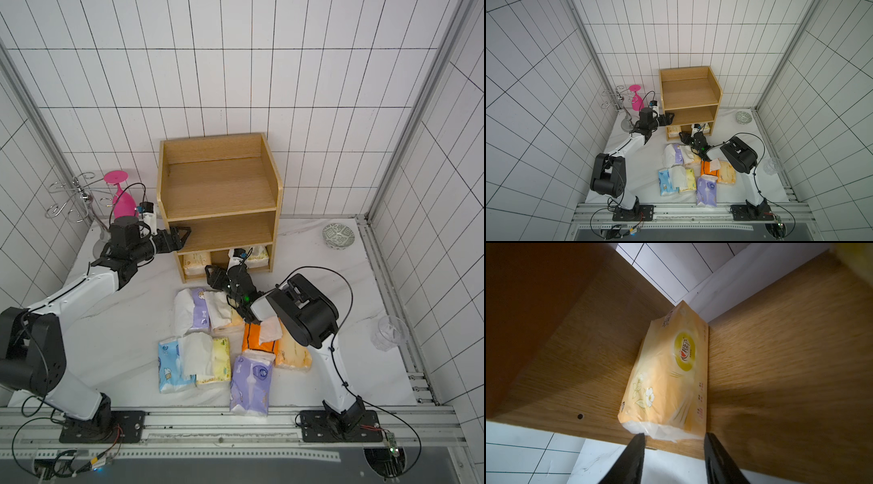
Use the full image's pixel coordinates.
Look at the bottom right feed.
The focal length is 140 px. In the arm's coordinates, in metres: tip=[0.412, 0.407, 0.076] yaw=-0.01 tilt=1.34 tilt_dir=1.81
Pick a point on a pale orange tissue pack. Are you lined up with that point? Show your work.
Pale orange tissue pack: pixel (670, 376)
Where the gripper would land if it went straight down: (710, 451)
Offset right in the image ≈ 0.007 m, after correcting for the viewing angle (in raw pixels, the point is left of the landing spot)
Offset up in the image ≈ 0.043 m
Image right, in the arm's axes = (cos(yaw), sin(yaw)) = (cos(-0.01), sin(-0.01)) = (1.000, -0.010)
Image up, in the arm's axes = (-sin(yaw), cos(yaw)) = (0.010, 1.000)
Move = offset right * image right + offset up * image up = 0.007 * (1.000, -0.010) + 0.043 * (0.010, 1.000) = (0.007, 0.043) m
New position = tip + move = (0.412, 0.407) + (0.007, 0.043) = (0.419, 0.450) m
Length of the move = sqrt(0.007^2 + 0.043^2) = 0.044 m
Lined up (within 0.02 m)? 0.044 >= 0.02, so no
